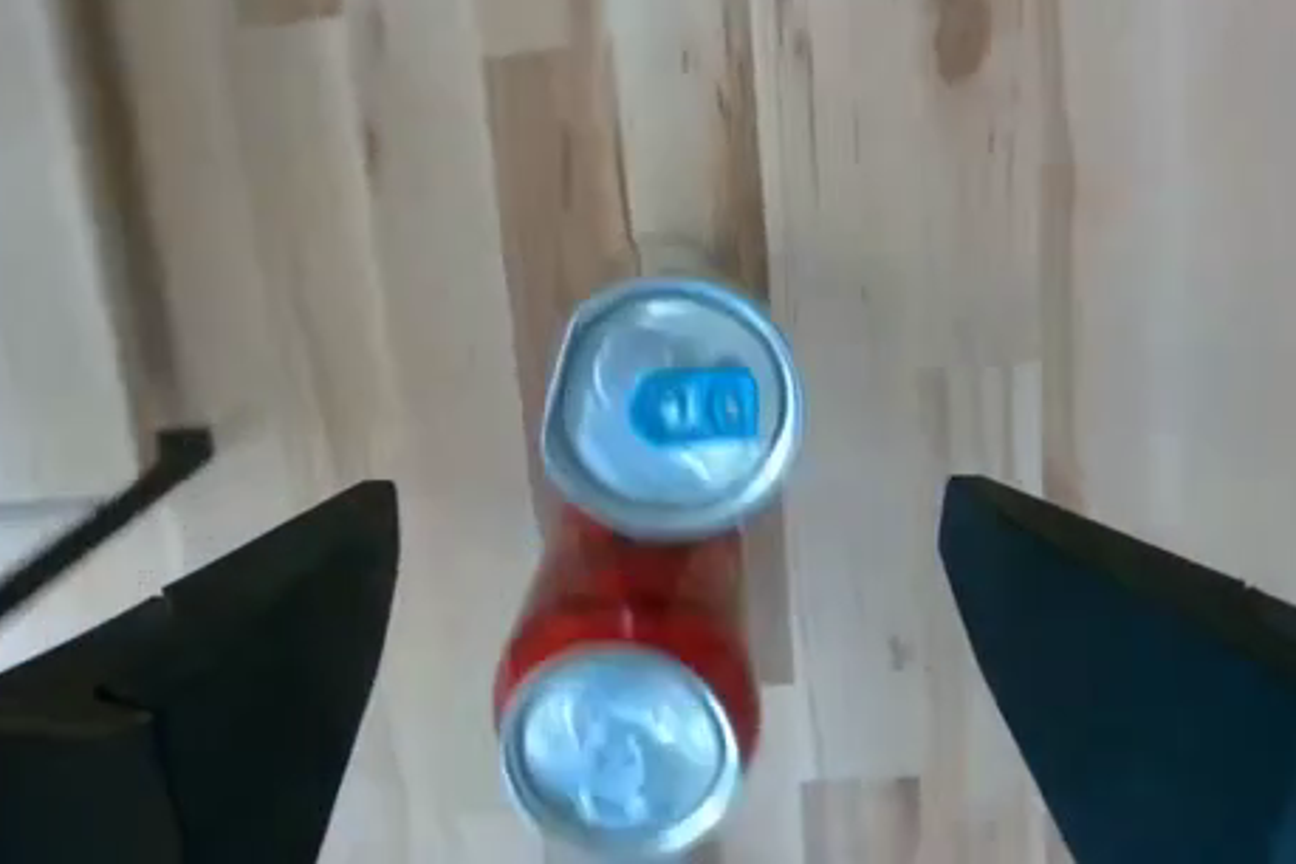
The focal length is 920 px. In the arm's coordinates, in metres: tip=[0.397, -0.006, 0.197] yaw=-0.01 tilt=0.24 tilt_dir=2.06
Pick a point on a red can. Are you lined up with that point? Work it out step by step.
Red can: pixel (625, 676)
Going straight down, the gripper lands at: (691, 409)
Error right in the picture ≈ -0.013 m
Error up in the picture ≈ -0.062 m
Picture right, in the arm's axes = (cos(yaw), sin(yaw)) = (cos(-0.01), sin(-0.01)) = (1.000, -0.010)
Picture up, in the arm's axes = (-sin(yaw), cos(yaw)) = (0.010, 1.000)
Move = error right × picture right + error up × picture up = -0.013 × (1.000, -0.010) + (-0.062) × (0.010, 1.000) = (-0.014, -0.062) m
New position = tip + move = (0.397, -0.006) + (-0.014, -0.062) = (0.383, -0.068) m
Length of the move = √((-0.014)² + (-0.062)²) = 0.064 m
Lined up (within 0.02 m)? 0.064 ≥ 0.02, so no
